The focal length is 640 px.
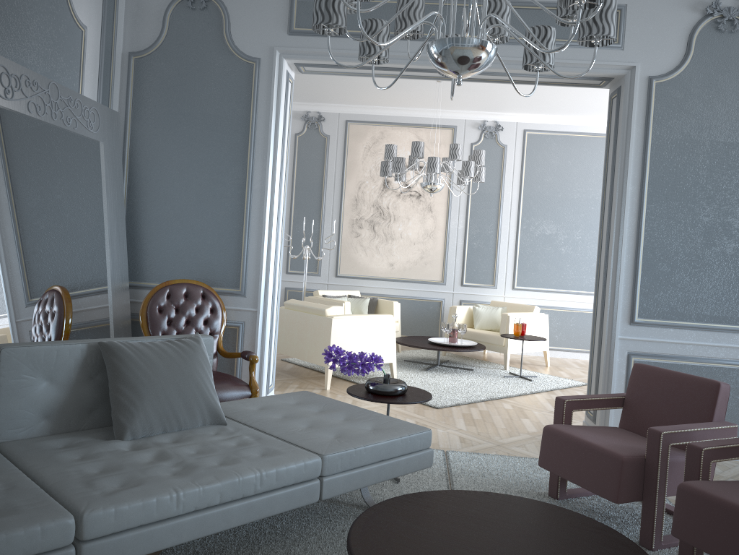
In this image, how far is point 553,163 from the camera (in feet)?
24.0

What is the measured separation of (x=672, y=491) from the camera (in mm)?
2521

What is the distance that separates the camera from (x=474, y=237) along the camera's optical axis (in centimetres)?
740

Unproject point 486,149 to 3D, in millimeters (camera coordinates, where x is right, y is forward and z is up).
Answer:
(1351, 7370, 1347)

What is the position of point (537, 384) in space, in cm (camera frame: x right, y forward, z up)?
(146, 557, -103)

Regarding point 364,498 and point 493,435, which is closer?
point 364,498

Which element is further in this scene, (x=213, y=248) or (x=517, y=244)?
(x=517, y=244)

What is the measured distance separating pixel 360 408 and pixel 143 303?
1482 mm

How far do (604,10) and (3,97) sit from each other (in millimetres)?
2423

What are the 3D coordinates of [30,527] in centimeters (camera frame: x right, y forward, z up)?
(-79, 149, -61)

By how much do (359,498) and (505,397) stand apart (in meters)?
2.51

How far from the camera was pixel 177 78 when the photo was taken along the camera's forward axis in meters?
3.90

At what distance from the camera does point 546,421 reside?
4.33 meters

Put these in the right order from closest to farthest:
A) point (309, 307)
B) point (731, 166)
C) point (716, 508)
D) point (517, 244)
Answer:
point (716, 508), point (731, 166), point (309, 307), point (517, 244)

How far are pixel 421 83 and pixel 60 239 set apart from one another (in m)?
4.07

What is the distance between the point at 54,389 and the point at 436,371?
13.4 ft

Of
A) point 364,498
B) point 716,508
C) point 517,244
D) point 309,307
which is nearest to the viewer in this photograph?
point 716,508

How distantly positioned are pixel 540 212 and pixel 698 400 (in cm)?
485

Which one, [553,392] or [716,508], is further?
[553,392]

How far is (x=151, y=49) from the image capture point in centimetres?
391

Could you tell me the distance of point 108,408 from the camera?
7.61 ft

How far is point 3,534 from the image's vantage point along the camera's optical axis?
1.45 m

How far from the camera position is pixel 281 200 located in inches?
159
